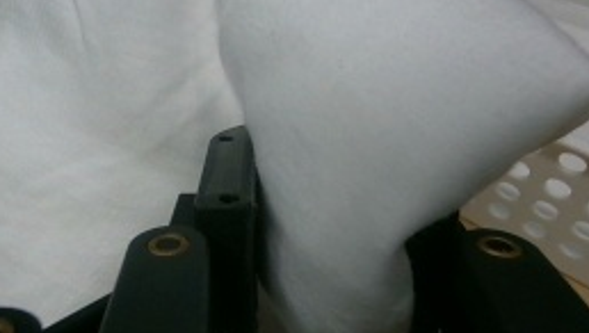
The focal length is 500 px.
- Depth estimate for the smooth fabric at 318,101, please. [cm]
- 8.0 centimetres.
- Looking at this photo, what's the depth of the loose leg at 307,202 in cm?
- I can't spot any loose leg.
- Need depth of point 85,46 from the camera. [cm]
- 11.9 centimetres.
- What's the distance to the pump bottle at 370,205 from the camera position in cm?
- There isn't a pump bottle in this view.
